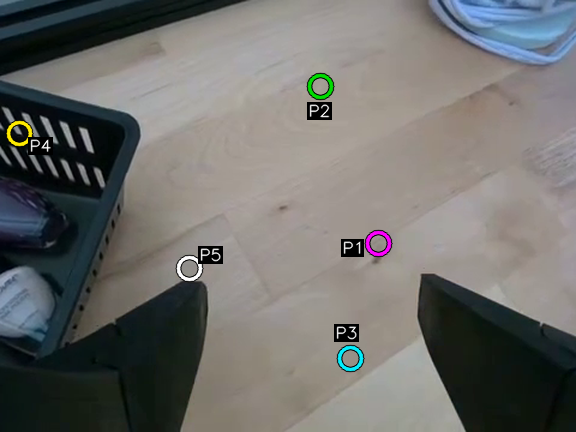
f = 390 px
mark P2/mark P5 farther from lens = mark P2
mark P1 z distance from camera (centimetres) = 18.8
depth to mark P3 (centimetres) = 16.7
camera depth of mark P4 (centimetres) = 14.1
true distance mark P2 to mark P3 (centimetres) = 14.1
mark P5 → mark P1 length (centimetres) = 8.9
